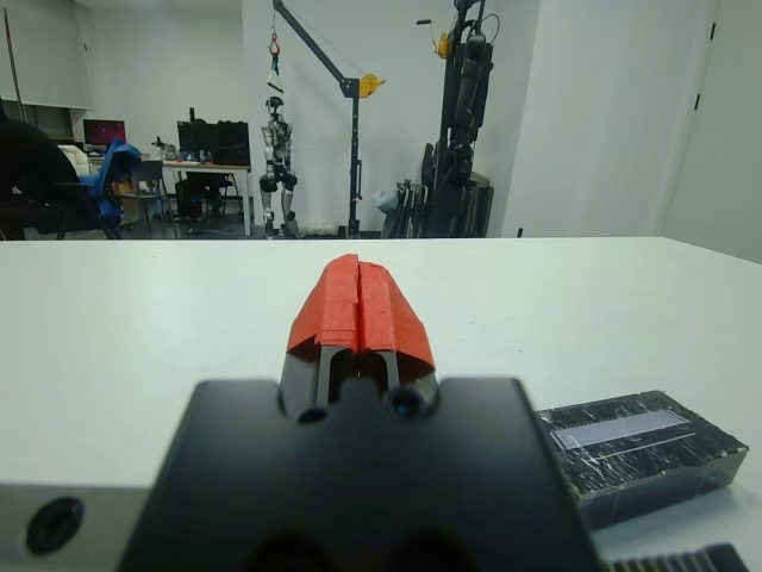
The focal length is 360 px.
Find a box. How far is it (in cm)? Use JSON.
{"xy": [638, 453], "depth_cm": 17.2}
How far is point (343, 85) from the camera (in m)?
2.16
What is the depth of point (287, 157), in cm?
246.4
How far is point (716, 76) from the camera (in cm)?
217.8
